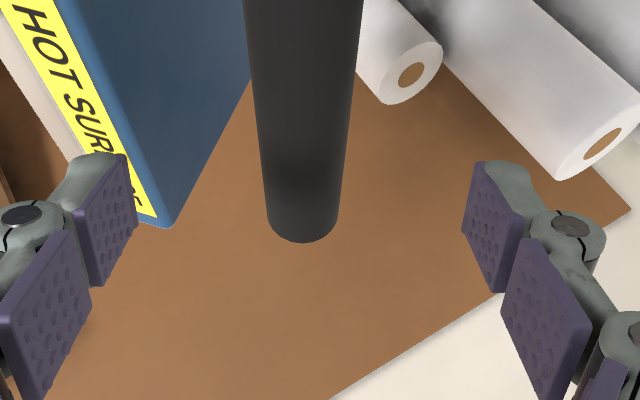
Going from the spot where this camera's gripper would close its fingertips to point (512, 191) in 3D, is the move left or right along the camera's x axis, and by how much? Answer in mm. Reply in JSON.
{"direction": "right", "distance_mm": 50}

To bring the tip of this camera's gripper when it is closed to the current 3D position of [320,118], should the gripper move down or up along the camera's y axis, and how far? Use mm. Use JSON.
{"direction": "up", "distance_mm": 26}

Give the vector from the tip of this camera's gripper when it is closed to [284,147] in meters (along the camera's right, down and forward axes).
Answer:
(-0.006, -0.019, 0.032)

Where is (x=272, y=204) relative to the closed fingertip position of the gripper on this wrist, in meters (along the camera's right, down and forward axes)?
(-0.014, 0.000, 0.071)

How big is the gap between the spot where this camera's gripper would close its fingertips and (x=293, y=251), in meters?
0.371

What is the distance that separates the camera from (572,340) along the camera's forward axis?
93 mm

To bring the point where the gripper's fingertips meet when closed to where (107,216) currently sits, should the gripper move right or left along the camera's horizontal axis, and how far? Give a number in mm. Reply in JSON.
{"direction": "left", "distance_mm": 46}

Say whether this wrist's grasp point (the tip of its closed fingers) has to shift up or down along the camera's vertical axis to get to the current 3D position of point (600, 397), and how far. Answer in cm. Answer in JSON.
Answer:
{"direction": "down", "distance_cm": 2.7}

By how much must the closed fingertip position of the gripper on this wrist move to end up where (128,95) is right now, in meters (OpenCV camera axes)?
(-0.066, -0.040, 0.058)

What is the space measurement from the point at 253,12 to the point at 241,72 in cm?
18.2

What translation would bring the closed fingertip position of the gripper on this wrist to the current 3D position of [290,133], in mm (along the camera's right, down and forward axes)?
(-4, -22, 24)

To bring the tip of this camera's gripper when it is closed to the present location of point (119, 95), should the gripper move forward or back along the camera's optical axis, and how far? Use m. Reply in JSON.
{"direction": "forward", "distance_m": 0.052}

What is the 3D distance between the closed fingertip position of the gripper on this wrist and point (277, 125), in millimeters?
35

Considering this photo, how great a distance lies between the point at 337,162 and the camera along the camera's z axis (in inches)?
7.38

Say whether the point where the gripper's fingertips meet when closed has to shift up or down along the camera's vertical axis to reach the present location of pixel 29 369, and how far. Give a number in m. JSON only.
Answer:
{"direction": "down", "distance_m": 0.029}

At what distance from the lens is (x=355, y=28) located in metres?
0.139

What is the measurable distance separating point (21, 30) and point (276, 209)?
0.105 metres

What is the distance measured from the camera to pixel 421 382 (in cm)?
45.9

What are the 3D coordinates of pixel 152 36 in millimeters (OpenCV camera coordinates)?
(-63, -62, 203)

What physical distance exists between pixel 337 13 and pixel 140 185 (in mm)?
143
